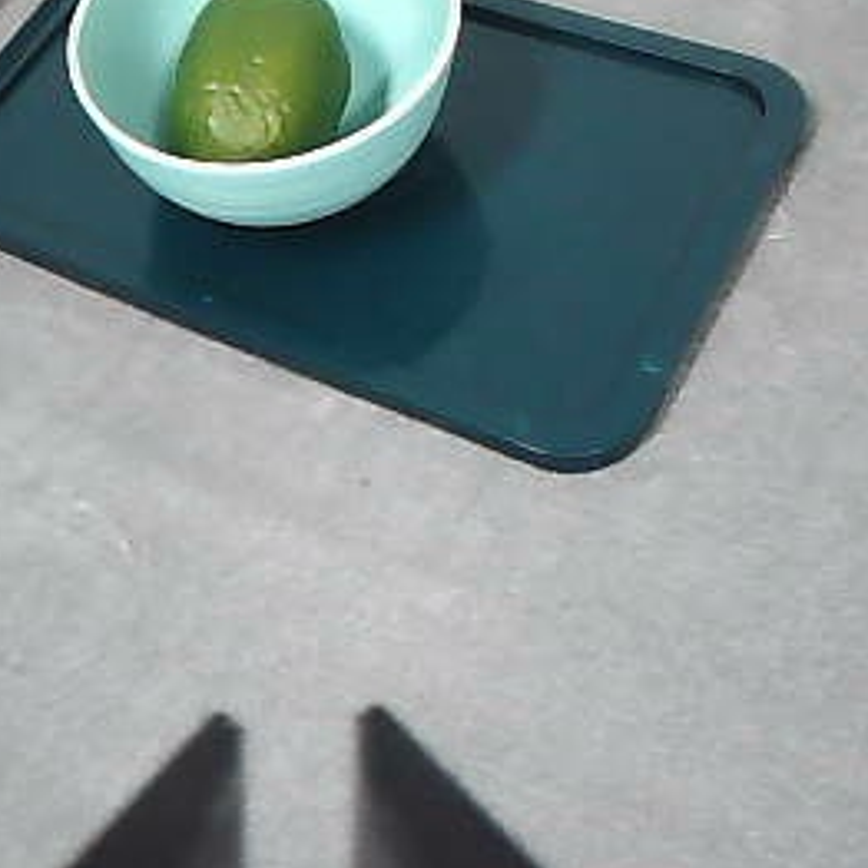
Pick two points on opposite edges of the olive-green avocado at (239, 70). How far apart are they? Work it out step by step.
True size ≈ 5.5 cm
Edges: (178, 60), (350, 91)
Size in pixels = √((350 − 178)² + (91 − 60)²) = 175 px
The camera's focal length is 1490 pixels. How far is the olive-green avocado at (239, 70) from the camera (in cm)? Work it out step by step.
Distance = focal length × true size ÷ size in pixels = 1490 × 5.5 ÷ 175 = 46.8 cm
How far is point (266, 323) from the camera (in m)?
0.457
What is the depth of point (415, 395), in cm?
43.1
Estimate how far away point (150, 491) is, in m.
0.434
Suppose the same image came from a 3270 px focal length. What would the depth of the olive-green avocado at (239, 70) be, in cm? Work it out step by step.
Distance = focal length × true size ÷ size in pixels = 3270 × 5.5 ÷ 175 = 102.8 cm
